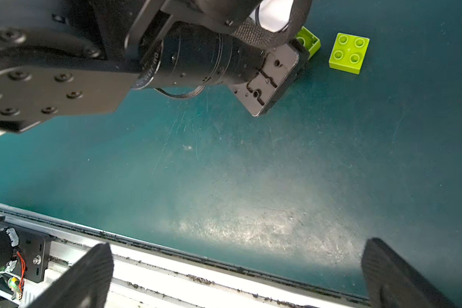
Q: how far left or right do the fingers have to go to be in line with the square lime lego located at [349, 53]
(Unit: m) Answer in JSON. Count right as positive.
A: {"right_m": 0.122}
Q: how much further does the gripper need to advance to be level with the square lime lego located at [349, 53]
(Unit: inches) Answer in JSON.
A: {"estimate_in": 8.2}
